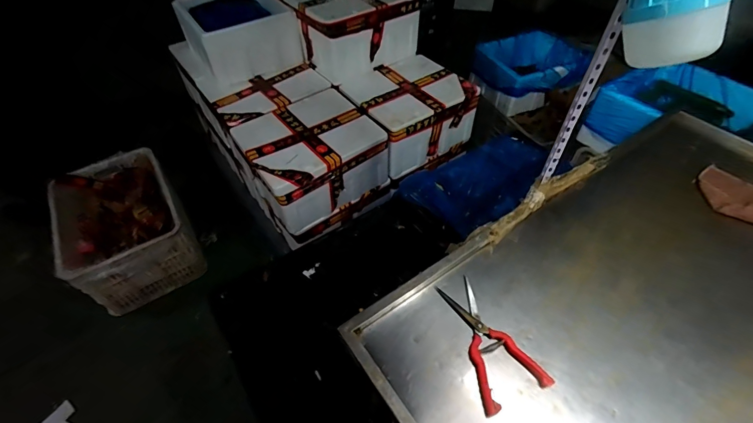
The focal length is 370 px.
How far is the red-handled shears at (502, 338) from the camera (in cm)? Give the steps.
Opposite edges: (437, 287), (489, 417)
True size across the view ≈ 23.1 cm
Apparent size = √((489 - 437)² + (417 - 287)²) = 140 px
Depth = focal length · true size / apparent size = 370 · 23.1 / 140 = 61.0 cm
